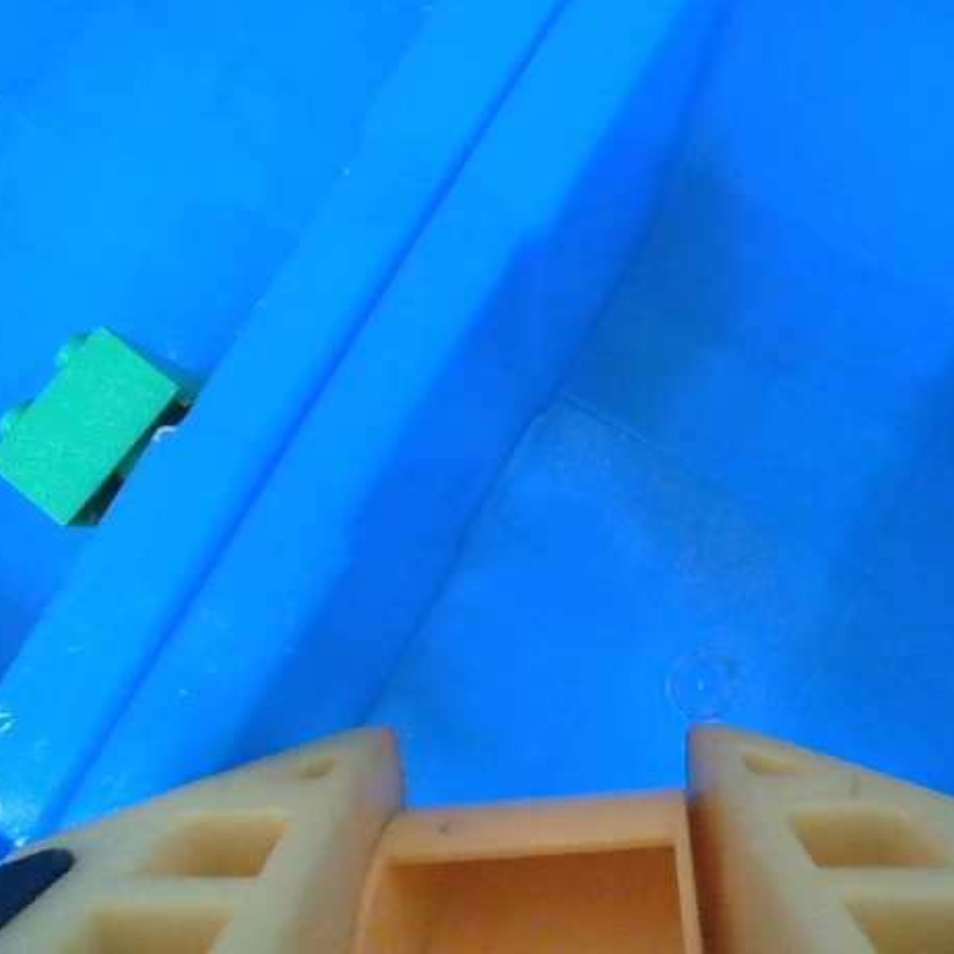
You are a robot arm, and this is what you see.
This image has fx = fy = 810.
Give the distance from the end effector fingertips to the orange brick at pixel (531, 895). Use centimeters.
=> 1.4 centimeters
